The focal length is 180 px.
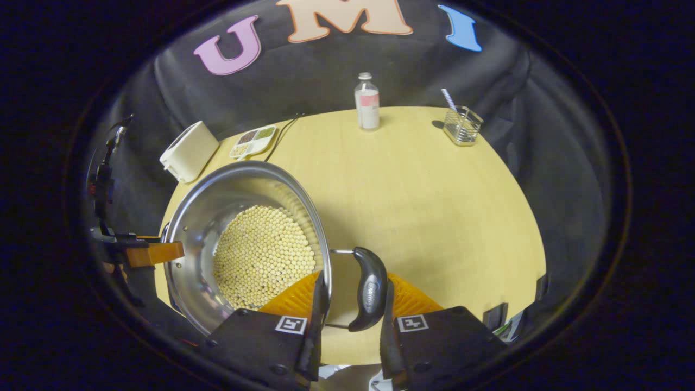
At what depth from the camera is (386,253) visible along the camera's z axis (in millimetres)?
274

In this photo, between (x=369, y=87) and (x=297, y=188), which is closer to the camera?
(x=297, y=188)

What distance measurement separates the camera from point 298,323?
62 mm

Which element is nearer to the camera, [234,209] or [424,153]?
[234,209]

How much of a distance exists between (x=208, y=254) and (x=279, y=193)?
0.185 m

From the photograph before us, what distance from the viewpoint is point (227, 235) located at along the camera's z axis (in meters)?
0.220

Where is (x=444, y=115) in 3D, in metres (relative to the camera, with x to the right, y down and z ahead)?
(0.366, -0.365, 0.516)

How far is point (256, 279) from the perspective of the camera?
183mm

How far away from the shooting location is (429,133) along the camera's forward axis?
0.451 meters

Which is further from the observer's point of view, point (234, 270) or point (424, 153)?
point (424, 153)

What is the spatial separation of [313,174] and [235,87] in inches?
20.11

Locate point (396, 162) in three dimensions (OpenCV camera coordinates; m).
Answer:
(0.114, -0.102, 0.392)

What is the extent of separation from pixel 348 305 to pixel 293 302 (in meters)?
0.183

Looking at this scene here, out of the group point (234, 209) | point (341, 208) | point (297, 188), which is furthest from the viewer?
point (341, 208)

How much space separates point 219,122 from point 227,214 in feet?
1.987

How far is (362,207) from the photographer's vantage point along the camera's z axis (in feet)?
1.087

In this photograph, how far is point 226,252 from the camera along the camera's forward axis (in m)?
0.207

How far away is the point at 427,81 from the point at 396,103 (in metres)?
0.167

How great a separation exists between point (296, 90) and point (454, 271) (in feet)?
2.384

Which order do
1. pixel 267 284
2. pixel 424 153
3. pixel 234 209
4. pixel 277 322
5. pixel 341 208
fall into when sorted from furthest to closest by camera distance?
pixel 424 153, pixel 341 208, pixel 234 209, pixel 267 284, pixel 277 322

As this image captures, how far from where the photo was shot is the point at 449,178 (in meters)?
0.349

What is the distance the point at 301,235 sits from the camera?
197mm

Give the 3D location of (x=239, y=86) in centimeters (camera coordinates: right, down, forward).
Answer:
(-39.1, -46.4, 40.0)
